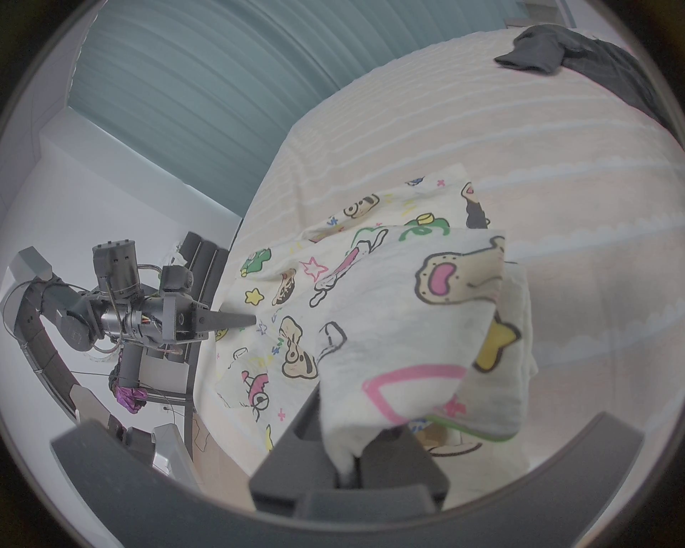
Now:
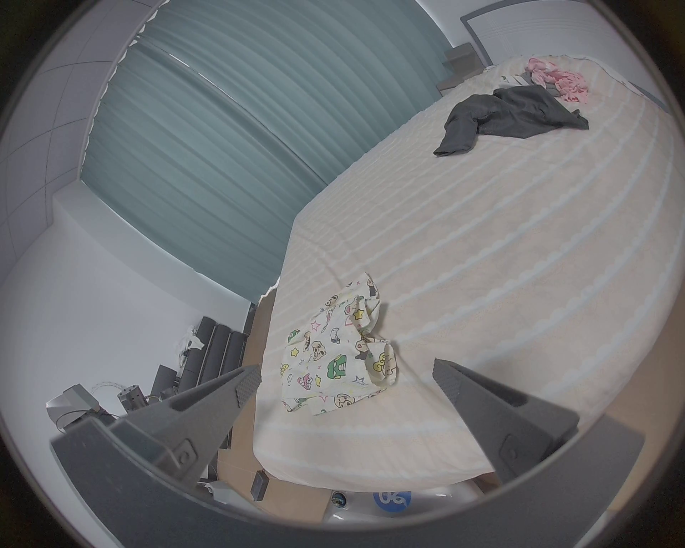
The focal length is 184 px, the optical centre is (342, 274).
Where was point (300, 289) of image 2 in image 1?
[264, 214]
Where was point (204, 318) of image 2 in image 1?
[190, 234]
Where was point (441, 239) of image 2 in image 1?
[494, 175]
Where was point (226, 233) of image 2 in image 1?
[216, 140]
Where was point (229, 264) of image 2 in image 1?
[219, 176]
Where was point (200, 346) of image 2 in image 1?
[183, 263]
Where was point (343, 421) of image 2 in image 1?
[254, 424]
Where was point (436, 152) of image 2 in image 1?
[498, 60]
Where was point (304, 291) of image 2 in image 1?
[266, 217]
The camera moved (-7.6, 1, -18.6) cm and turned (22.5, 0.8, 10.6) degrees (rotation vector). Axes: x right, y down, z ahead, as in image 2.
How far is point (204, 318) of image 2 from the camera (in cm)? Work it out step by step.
In image 1: (190, 234)
Lens distortion: too large to triangulate
Estimated depth: about 165.4 cm
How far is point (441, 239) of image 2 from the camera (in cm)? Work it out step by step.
In image 1: (494, 175)
Lens distortion: too large to triangulate
Estimated depth: about 35.6 cm
